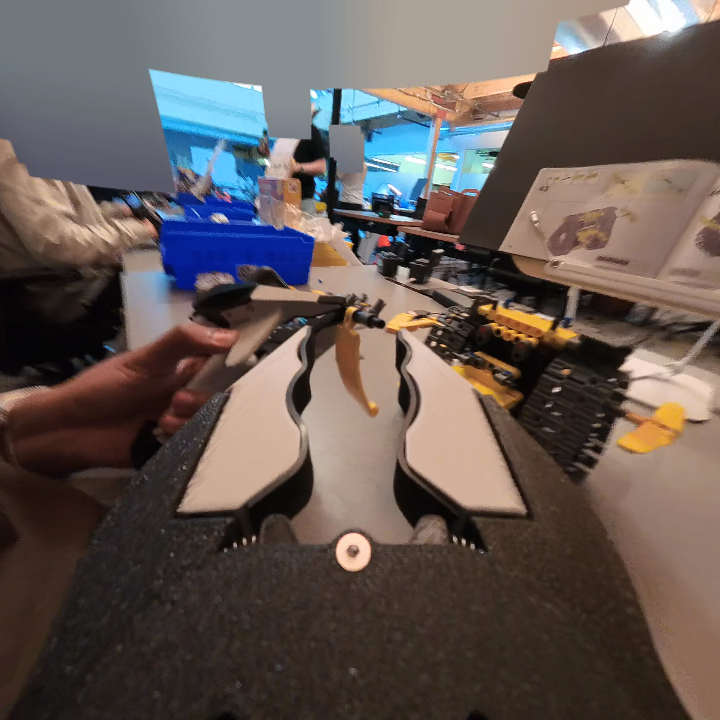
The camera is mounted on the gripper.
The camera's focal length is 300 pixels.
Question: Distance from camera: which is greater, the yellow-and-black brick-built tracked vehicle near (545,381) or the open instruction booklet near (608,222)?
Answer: The open instruction booklet.

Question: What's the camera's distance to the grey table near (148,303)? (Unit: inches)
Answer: 19.8 in.

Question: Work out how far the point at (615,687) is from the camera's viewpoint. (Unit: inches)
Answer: 1.5 in.

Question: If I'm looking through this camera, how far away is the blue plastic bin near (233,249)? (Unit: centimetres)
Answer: 58.2 cm.

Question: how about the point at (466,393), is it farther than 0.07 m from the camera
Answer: Yes.

